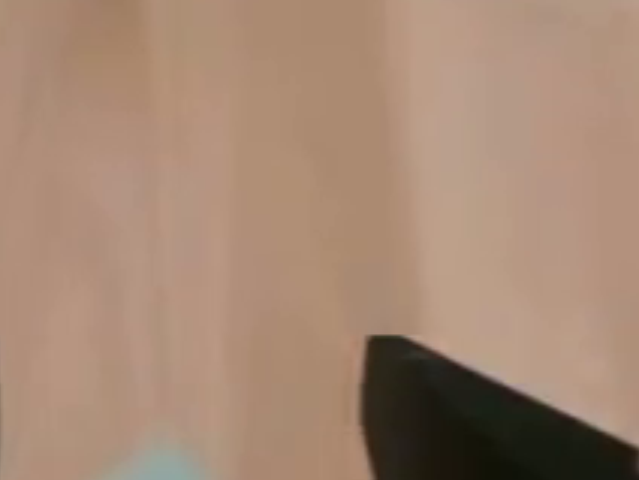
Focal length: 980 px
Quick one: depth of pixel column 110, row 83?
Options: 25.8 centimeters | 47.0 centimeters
25.8 centimeters
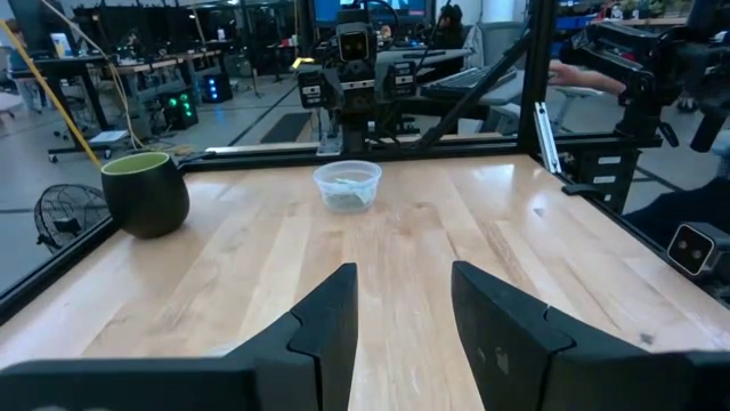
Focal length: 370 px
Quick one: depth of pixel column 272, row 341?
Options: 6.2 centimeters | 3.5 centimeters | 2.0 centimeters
6.2 centimeters
